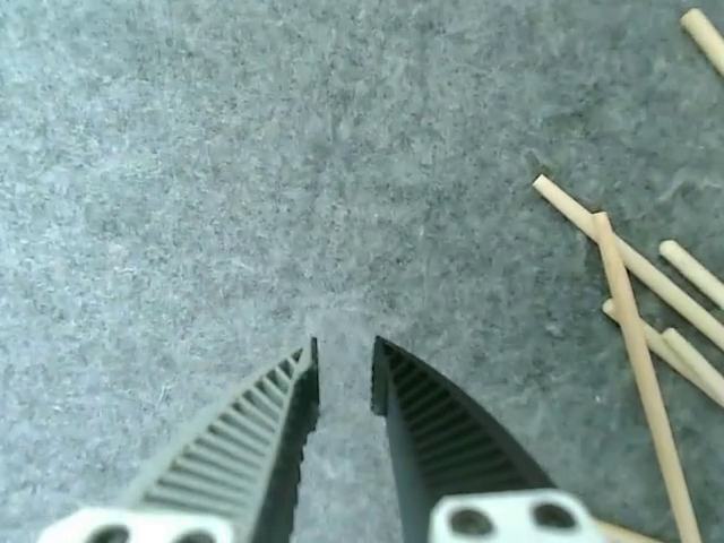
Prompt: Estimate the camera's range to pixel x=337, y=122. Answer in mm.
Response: Estimated at 164 millimetres.

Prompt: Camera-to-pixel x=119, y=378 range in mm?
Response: Approximately 174 millimetres.

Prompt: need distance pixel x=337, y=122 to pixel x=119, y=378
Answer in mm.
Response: About 113 millimetres.

